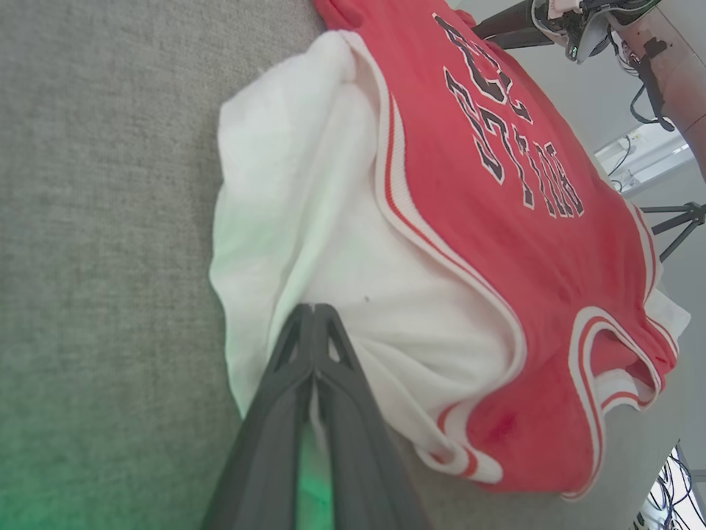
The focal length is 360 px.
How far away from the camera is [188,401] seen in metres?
0.073

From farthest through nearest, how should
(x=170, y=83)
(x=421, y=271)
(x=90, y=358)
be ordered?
(x=421, y=271) > (x=170, y=83) > (x=90, y=358)

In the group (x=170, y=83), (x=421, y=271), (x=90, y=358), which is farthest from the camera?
(x=421, y=271)

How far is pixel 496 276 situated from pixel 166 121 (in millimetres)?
127

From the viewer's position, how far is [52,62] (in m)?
0.072

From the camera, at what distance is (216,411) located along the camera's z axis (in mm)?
76

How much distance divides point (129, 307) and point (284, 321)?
3.3 centimetres

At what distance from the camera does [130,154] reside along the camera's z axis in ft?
0.254

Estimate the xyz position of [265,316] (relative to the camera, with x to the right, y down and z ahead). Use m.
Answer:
(-0.021, 0.012, 0.084)

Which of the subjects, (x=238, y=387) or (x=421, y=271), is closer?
(x=238, y=387)

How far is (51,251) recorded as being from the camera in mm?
63

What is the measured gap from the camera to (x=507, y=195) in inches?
7.20

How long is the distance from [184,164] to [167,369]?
4.9 centimetres

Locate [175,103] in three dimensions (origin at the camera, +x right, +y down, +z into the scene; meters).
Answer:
(-0.046, -0.042, 0.088)

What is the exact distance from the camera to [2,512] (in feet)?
0.167

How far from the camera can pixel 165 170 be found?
0.268 feet

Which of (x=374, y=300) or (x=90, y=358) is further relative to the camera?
(x=374, y=300)

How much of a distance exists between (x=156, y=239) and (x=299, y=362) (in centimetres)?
4.1

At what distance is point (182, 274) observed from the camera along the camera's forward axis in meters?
0.078

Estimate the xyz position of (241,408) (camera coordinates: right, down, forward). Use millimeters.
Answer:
(-25, 32, 79)

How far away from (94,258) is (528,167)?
221mm

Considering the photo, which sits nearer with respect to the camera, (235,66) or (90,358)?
(90,358)
